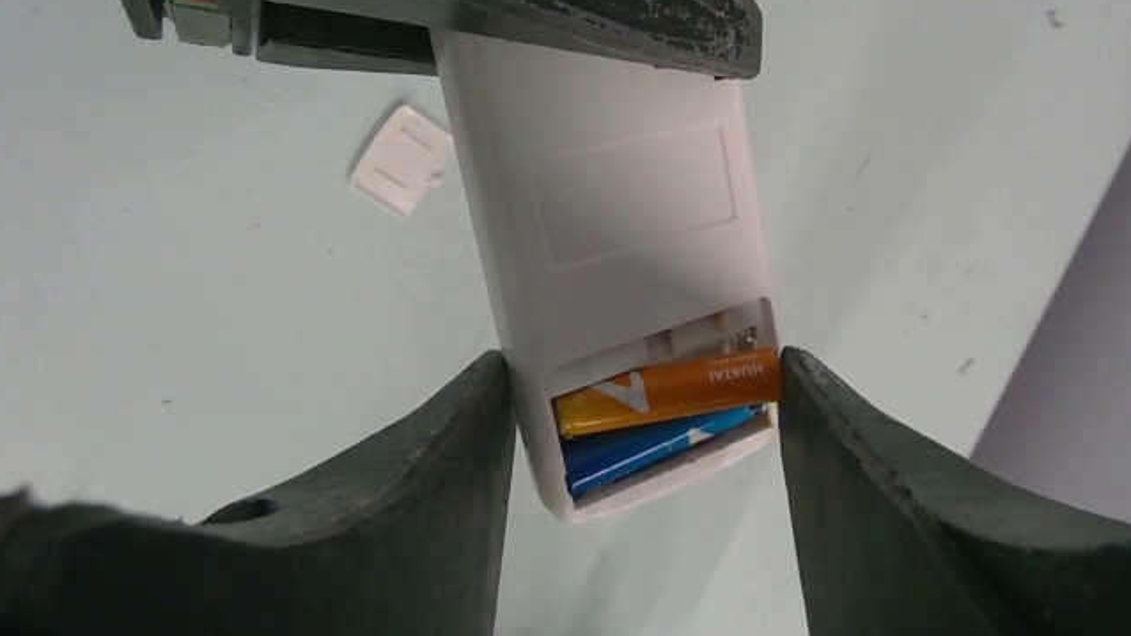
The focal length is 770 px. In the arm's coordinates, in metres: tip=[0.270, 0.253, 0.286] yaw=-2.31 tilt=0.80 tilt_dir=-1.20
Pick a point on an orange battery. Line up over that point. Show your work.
Orange battery: at (672, 388)
Going straight down, the gripper lands at: (647, 363)
Gap right in the picture ≈ 0.000 m
Gap up in the picture ≈ -0.001 m
Picture right, in the arm's axes = (cos(yaw), sin(yaw)) = (cos(-2.31), sin(-2.31)) = (-0.674, -0.739)
Picture up, in the arm's axes = (-sin(yaw), cos(yaw)) = (0.739, -0.674)
Move = gap right × picture right + gap up × picture up = 0.000 × (-0.674, -0.739) + (-0.001) × (0.739, -0.674) = (-0.001, 0.001) m
Goal = tip + move = (0.270, 0.253) + (-0.001, 0.001) = (0.269, 0.254) m
Distance to move = √((-0.001)² + 0.001²) = 0.001 m
Lined up already (within 0.02 m)? 0.001 < 0.02, so yes
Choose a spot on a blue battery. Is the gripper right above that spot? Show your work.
Blue battery: at (655, 445)
Going straight down, the gripper lands at: (647, 363)
Gap right in the picture ≈ -0.003 m
Gap up in the picture ≈ -0.013 m
Picture right, in the arm's axes = (cos(yaw), sin(yaw)) = (cos(-2.31), sin(-2.31)) = (-0.674, -0.739)
Picture up, in the arm's axes = (-sin(yaw), cos(yaw)) = (0.739, -0.674)
Move = gap right × picture right + gap up × picture up = -0.003 × (-0.674, -0.739) + (-0.013) × (0.739, -0.674) = (-0.008, 0.011) m
Goal = tip + move = (0.270, 0.253) + (-0.008, 0.011) = (0.262, 0.264) m
Distance to move = √((-0.008)² + 0.011²) = 0.014 m
Lined up (within 0.02 m)? 0.014 < 0.02, so yes
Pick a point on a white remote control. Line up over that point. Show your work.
White remote control: at (617, 202)
Going straight down, the gripper lands at: (647, 363)
Gap right in the picture ≈ -0.009 m
Gap up in the picture ≈ 0.032 m
Picture right, in the arm's axes = (cos(yaw), sin(yaw)) = (cos(-2.31), sin(-2.31)) = (-0.674, -0.739)
Picture up, in the arm's axes = (-sin(yaw), cos(yaw)) = (0.739, -0.674)
Move = gap right × picture right + gap up × picture up = -0.009 × (-0.674, -0.739) + 0.032 × (0.739, -0.674) = (0.030, -0.015) m
Goal = tip + move = (0.270, 0.253) + (0.030, -0.015) = (0.300, 0.238) m
Distance to move = √(0.030² + (-0.015)²) = 0.034 m
Lined up already (within 0.02 m)? 0.034 ≥ 0.02, so no
